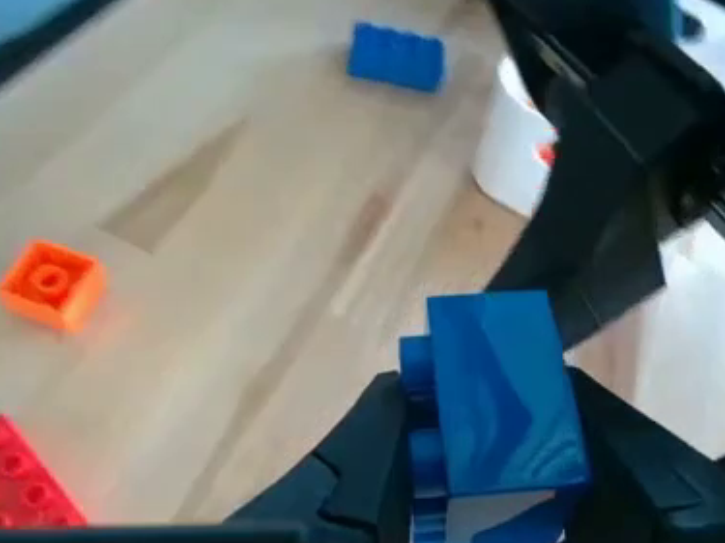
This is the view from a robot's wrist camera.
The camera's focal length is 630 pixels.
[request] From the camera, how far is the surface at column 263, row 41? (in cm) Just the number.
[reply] 44.4
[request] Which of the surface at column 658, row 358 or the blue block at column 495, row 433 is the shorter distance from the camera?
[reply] blue block at column 495, row 433
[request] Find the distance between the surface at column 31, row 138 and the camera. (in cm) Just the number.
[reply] 36.8
